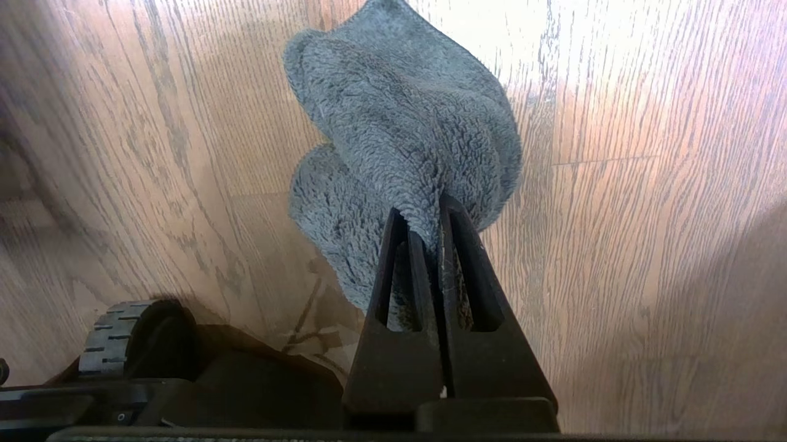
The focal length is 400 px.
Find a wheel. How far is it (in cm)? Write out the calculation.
Location: (140, 344)
Endpoints: (87, 338), (195, 339)
Size in the image = sqrt((195 - 87)^2 + (339 - 338)^2) = 108 px
Actual size: about 13.1 cm
Depth = focal length * actual size / size in the image = 400 * 13.1 / 108 = 48.5 cm
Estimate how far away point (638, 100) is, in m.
0.435
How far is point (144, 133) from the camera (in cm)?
44.4
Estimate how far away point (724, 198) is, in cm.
47.7
